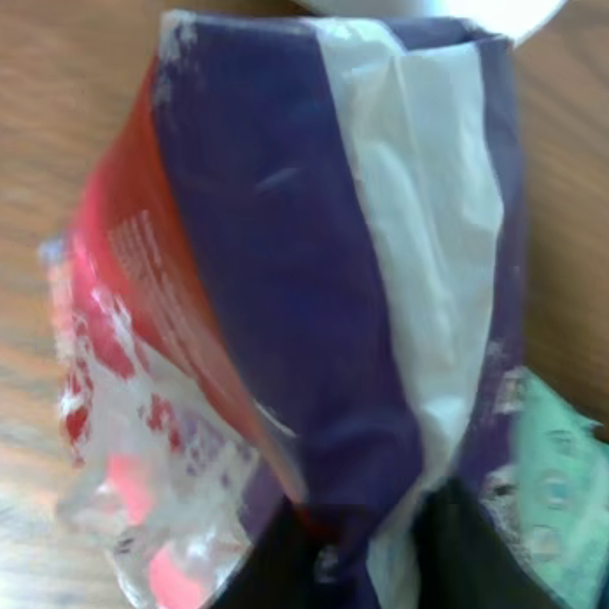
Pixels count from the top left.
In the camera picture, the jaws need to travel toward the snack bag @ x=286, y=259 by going up.
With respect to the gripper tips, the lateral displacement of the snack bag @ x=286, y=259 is 1 cm to the left.
